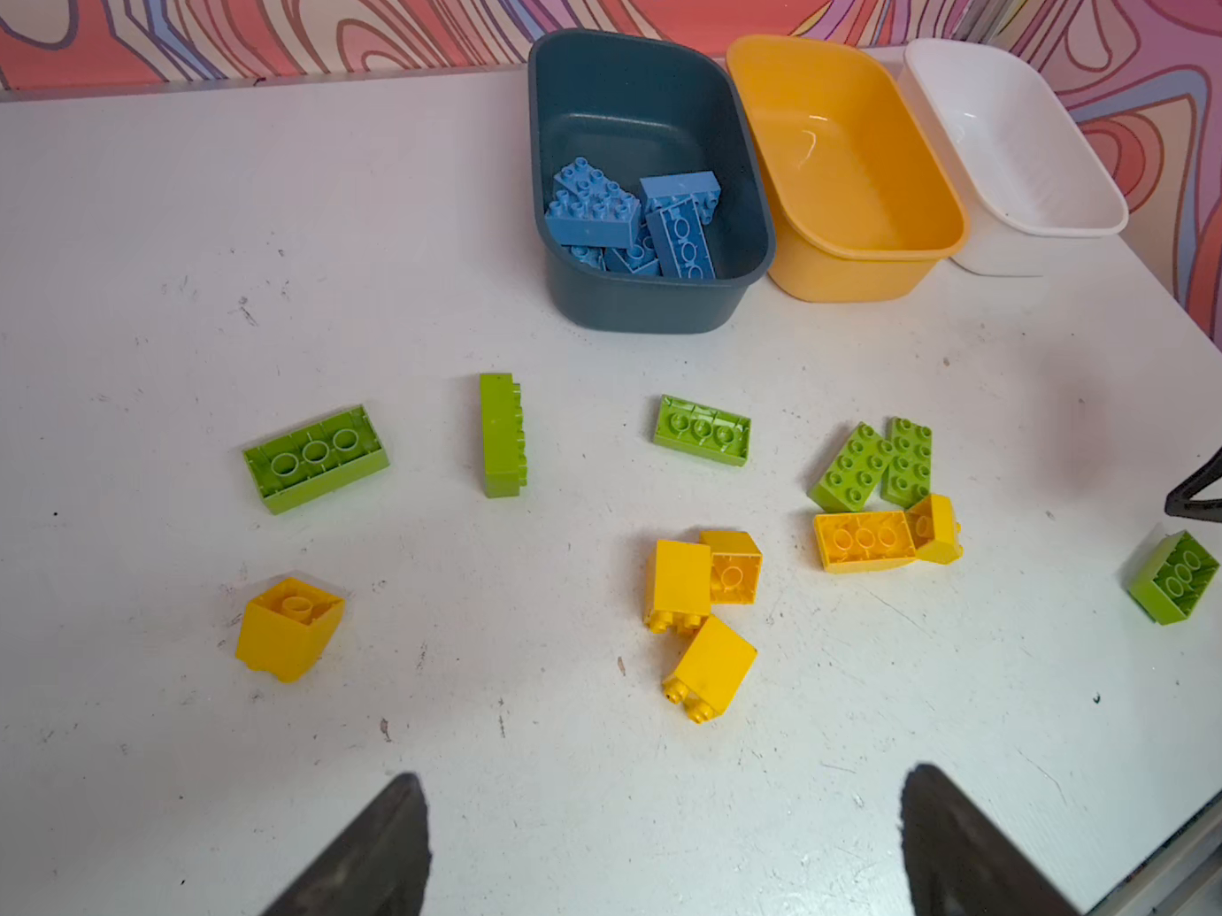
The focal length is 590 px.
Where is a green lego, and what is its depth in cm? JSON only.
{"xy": [331, 453], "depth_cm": 33.3}
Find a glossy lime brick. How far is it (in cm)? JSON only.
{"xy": [703, 431], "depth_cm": 40.3}
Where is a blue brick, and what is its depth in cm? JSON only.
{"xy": [673, 225], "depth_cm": 42.4}
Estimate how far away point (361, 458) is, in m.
0.329
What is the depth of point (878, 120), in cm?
55.5
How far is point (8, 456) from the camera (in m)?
0.313
